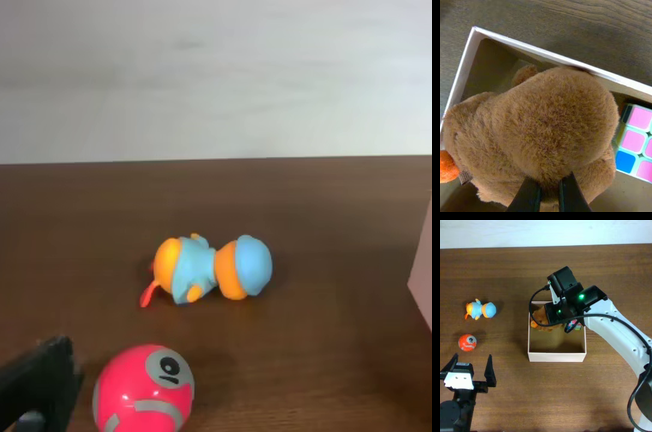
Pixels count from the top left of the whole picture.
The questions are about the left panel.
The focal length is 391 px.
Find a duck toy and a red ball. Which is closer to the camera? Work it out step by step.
Duck toy: at (211, 266), depth ≈ 34.2 cm
Red ball: at (143, 386), depth ≈ 21.3 cm
Compare the depths: 21.3 < 34.2
Closer to the camera: red ball
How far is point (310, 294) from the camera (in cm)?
36.1
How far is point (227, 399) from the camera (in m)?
0.27
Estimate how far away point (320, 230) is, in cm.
45.0
